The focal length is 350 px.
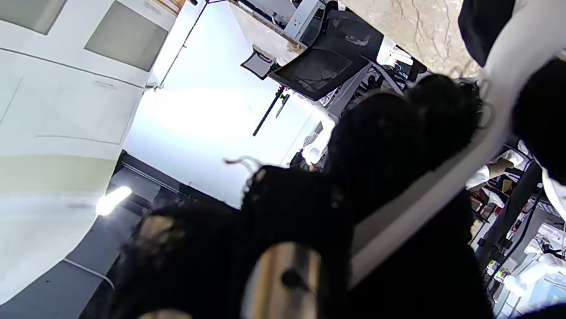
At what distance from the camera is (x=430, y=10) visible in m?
0.548

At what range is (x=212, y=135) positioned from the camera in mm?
4269

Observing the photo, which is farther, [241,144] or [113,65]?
[241,144]

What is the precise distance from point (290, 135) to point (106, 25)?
10.749 ft

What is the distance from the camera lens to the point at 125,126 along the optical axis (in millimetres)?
983

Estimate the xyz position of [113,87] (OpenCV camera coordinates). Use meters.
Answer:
(-0.397, -0.173, 0.876)

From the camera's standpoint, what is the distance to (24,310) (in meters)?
3.413

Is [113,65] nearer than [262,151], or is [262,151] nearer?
[113,65]

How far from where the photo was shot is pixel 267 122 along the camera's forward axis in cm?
401.3

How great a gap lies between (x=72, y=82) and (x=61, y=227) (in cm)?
40.0

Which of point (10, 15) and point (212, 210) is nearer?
point (212, 210)

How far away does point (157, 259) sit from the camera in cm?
6.5

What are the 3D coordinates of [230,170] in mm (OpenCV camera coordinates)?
(-626, 131, 4397)

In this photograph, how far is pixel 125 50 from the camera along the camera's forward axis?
85.2 cm

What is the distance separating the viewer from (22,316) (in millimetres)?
3373

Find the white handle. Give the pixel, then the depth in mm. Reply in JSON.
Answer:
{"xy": [426, 194], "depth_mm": 75}

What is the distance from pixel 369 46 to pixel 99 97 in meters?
1.371

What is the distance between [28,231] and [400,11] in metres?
0.933
